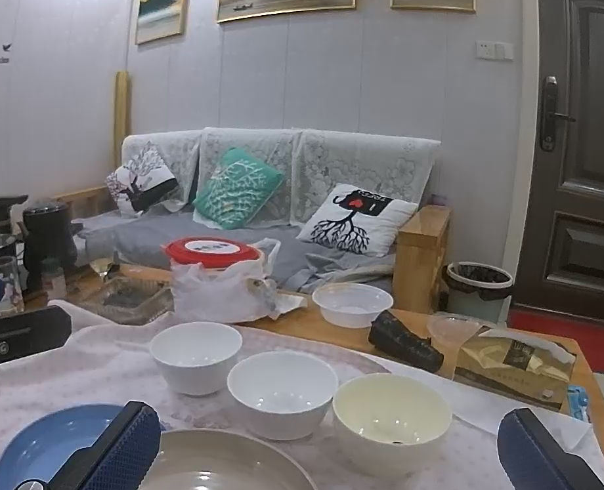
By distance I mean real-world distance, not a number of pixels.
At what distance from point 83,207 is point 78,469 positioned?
2.414 m

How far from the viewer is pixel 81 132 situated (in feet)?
7.007

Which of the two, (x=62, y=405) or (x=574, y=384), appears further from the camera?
(x=574, y=384)

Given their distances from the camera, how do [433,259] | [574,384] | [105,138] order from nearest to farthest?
[574,384] < [433,259] < [105,138]

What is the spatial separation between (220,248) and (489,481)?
0.579m

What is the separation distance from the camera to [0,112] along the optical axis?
1597 millimetres

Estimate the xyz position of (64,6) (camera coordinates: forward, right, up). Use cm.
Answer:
(177.4, -140.4, 145.3)

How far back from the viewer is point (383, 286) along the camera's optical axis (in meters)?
1.230

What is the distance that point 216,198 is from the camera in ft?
6.377

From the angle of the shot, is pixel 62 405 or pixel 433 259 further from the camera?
pixel 433 259

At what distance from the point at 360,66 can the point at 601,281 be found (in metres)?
1.682

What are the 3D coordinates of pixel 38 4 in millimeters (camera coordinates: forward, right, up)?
(1607, -1483, 1402)

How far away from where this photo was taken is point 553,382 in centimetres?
40.3

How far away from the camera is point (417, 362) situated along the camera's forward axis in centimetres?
54.6

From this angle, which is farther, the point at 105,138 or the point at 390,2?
the point at 105,138

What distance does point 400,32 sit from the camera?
1.707 meters

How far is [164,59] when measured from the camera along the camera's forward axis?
87.70 inches

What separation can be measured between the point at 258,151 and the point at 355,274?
97.2 cm

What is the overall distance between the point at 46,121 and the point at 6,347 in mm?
2335

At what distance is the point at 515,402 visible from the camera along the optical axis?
429 millimetres

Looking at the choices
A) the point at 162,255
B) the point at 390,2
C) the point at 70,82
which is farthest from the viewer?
the point at 70,82

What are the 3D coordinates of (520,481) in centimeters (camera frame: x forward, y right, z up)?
(7.7, 5.5, -5.8)

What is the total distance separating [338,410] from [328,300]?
0.377 meters
